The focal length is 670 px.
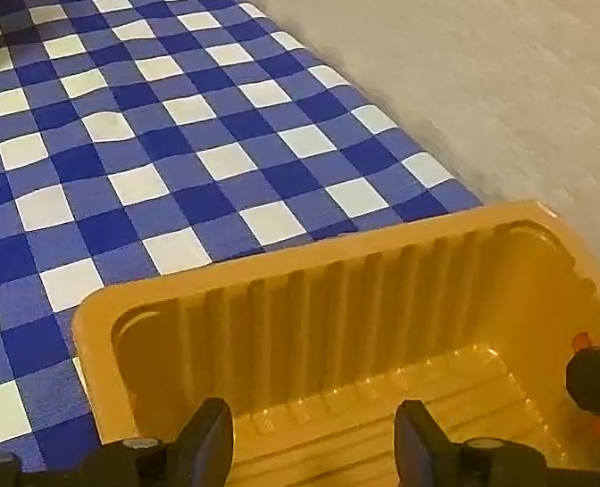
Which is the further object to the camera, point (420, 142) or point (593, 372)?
point (420, 142)

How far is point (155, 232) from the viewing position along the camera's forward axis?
340 millimetres

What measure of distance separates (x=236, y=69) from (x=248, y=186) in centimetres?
12.9

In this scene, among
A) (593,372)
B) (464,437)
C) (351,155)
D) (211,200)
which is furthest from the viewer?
(351,155)

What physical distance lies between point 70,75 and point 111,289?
263 mm

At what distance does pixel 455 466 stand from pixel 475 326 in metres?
0.216

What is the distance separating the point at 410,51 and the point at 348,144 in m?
0.075

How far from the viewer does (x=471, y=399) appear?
0.957 ft

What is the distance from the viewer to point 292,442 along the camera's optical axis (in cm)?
26.6

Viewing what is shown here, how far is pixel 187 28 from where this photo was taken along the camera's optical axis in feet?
1.625

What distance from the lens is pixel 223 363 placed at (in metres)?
0.252

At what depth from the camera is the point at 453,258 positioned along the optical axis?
10.91 inches

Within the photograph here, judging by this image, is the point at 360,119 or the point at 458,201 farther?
the point at 360,119

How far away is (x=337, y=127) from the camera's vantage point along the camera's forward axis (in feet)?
1.402

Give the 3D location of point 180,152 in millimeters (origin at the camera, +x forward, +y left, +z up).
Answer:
(389, 71, 54)

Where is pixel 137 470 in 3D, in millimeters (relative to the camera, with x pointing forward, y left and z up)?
(94, 25, -34)

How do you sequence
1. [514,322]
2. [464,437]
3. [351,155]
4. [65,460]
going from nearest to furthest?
1. [65,460]
2. [464,437]
3. [514,322]
4. [351,155]

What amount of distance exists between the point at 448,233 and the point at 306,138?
165mm

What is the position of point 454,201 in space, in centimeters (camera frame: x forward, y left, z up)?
(38.4, -9.1, 2.5)

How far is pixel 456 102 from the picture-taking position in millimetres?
396

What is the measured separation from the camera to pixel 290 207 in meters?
0.369

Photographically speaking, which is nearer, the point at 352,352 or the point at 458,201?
the point at 352,352

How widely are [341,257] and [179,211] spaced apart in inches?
5.13
